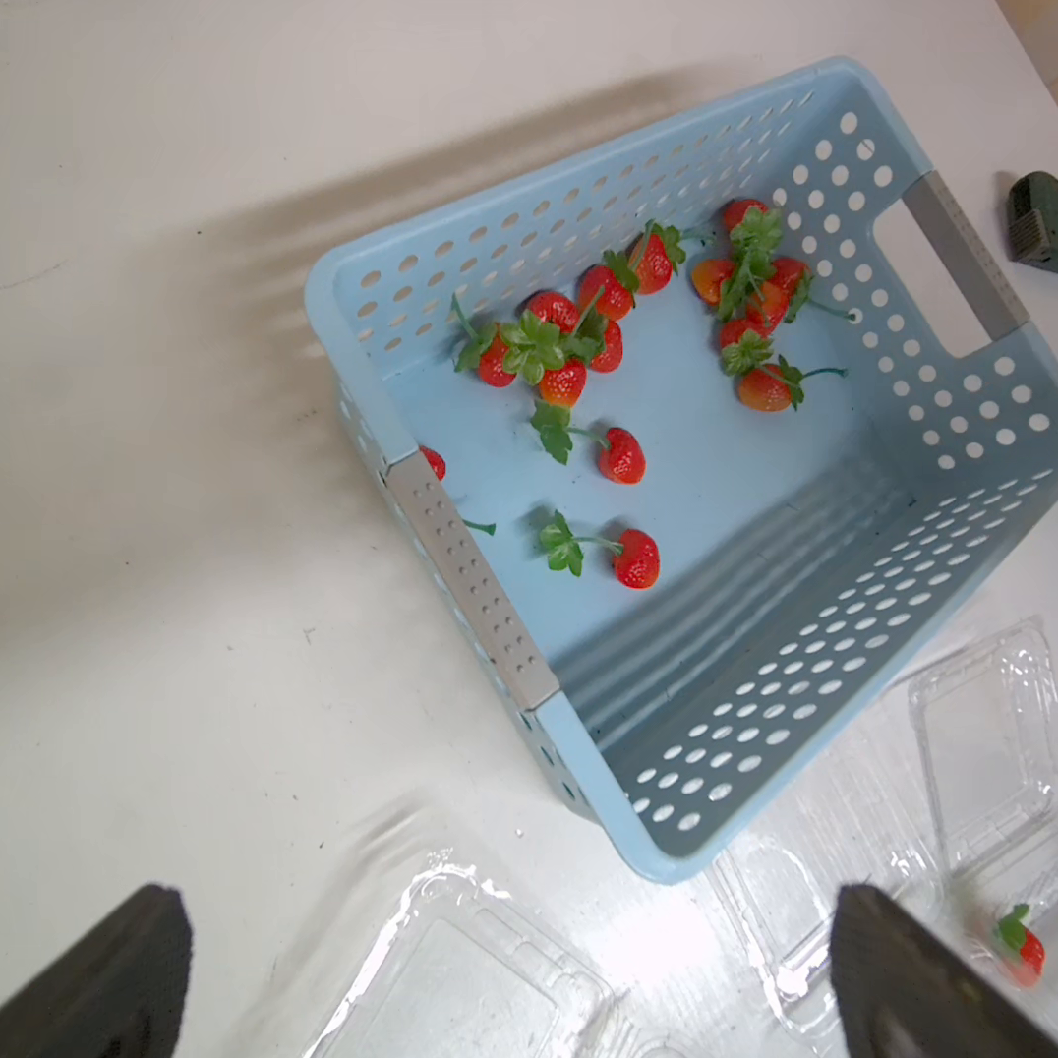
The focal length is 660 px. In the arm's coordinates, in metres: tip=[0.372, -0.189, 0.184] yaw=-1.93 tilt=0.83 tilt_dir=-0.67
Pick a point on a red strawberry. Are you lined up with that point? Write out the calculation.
Red strawberry: pixel (621, 459)
Spot straight below the gripper: (370, 826)
Offset right in the picture: about 0.102 m
Offset up in the picture: about 0.145 m
Picture right, in the arm's axes = (cos(yaw), sin(yaw)) = (cos(-1.93), sin(-1.93)) = (-0.352, -0.936)
Picture up, in the arm's axes = (-sin(yaw), cos(yaw)) = (0.936, -0.352)
Move = offset right * picture right + offset up * picture up = 0.102 * (-0.352, -0.936) + 0.145 * (0.936, -0.352) = (0.100, -0.147) m
New position = tip + move = (0.372, -0.189) + (0.100, -0.147) = (0.472, -0.336) m
Distance to move = sqrt(0.100^2 + (-0.147)^2) = 0.178 m
Lined up (within 0.02 m)? 0.178 >= 0.02, so no
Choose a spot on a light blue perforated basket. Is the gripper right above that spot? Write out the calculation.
Light blue perforated basket: pixel (831, 520)
Spot straight below the gripper: (370, 826)
Offset right in the picture: about 0.229 m
Offset up in the picture: about 0.135 m
Picture right, in the arm's axes = (cos(yaw), sin(yaw)) = (cos(-1.93), sin(-1.93)) = (-0.352, -0.936)
Picture up, in the arm's axes = (-sin(yaw), cos(yaw)) = (0.936, -0.352)
Move = offset right * picture right + offset up * picture up = 0.229 * (-0.352, -0.936) + 0.135 * (0.936, -0.352) = (0.046, -0.262) m
New position = tip + move = (0.372, -0.189) + (0.046, -0.262) = (0.418, -0.451) m
Distance to move = sqrt(0.046^2 + (-0.262)^2) = 0.266 m
Lined up (within 0.02 m)? 0.266 >= 0.02, so no
